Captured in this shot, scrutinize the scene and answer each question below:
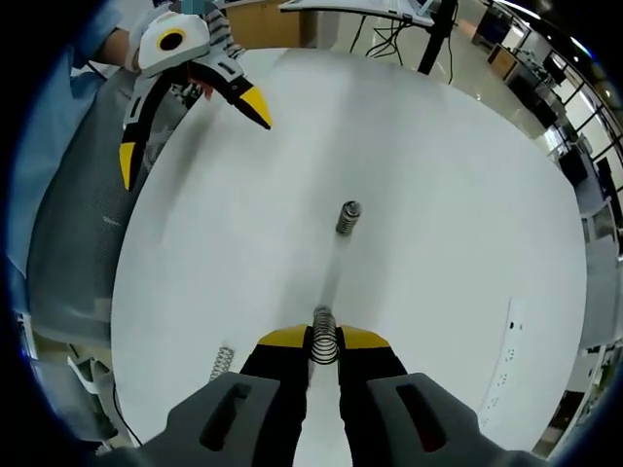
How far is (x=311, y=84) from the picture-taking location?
10.82 inches

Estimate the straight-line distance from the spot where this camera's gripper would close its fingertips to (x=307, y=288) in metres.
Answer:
0.07

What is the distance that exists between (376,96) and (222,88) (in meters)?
0.24

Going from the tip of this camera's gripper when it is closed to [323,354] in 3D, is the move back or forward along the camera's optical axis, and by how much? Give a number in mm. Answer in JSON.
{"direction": "back", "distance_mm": 31}

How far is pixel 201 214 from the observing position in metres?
0.21

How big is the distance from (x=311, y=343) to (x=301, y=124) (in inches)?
10.14

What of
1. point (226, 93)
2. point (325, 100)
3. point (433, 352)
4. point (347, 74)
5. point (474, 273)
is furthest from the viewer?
point (347, 74)

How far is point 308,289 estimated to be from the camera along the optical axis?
19.5 centimetres

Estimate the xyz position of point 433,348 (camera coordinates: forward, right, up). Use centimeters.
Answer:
(18.0, 12.7, -12.4)

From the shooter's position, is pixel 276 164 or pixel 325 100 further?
pixel 325 100

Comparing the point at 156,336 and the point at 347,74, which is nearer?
the point at 156,336

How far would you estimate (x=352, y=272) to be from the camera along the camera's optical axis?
0.20 metres

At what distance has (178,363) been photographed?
165 mm

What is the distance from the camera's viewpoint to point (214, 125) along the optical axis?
0.812ft

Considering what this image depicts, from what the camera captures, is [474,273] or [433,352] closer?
[433,352]

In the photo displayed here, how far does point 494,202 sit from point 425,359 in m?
0.25

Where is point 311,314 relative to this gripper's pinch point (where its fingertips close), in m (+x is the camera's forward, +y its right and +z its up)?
(0.064, -0.011, -0.012)

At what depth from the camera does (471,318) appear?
0.19 m

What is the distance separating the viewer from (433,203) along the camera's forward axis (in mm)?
224

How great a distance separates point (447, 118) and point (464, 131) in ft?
0.13

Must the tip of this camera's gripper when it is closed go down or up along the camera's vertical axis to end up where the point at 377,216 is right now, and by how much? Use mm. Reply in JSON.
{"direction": "up", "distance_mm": 85}

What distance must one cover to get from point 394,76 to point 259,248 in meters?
0.40

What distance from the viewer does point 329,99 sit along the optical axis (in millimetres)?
264

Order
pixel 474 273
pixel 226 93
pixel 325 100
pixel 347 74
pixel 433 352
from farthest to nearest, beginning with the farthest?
pixel 347 74
pixel 325 100
pixel 474 273
pixel 433 352
pixel 226 93

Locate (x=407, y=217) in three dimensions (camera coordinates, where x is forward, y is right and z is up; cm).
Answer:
(21.8, 9.9, 2.3)

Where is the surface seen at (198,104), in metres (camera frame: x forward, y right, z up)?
(0.264, -0.217, 0.238)

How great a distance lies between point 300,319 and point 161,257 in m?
0.18
